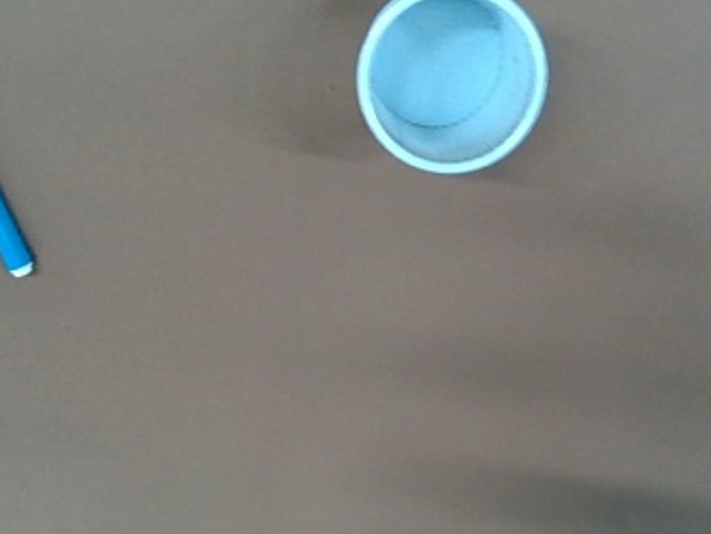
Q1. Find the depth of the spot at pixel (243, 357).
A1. 56.0 centimetres

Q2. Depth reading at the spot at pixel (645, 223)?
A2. 52.7 centimetres

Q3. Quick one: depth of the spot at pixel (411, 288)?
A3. 54.3 centimetres

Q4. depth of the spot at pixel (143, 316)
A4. 55.0 centimetres

